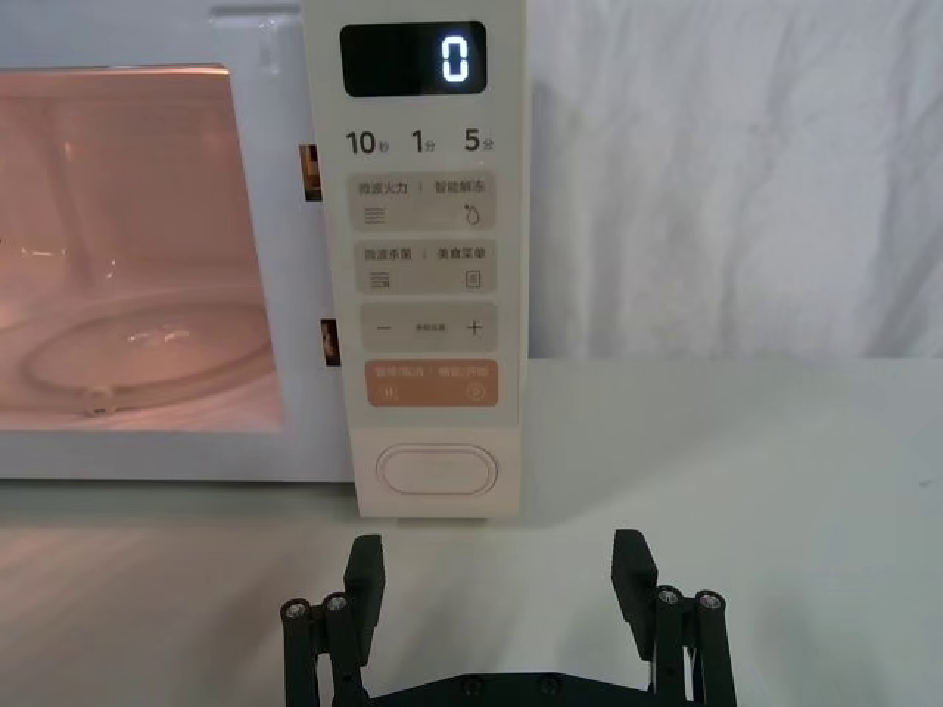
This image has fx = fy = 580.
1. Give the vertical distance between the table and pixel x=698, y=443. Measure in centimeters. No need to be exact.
0
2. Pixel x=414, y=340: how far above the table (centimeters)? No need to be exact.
11
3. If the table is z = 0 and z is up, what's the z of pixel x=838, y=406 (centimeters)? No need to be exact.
0
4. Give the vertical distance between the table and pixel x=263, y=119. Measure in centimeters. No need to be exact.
20
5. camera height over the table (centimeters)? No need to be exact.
20
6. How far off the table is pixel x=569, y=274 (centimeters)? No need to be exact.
5
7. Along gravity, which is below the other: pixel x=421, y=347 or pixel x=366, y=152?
pixel x=421, y=347
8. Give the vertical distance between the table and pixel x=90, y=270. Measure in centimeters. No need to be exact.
6
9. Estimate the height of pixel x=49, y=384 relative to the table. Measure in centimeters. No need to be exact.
5
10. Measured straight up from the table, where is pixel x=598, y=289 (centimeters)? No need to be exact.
3
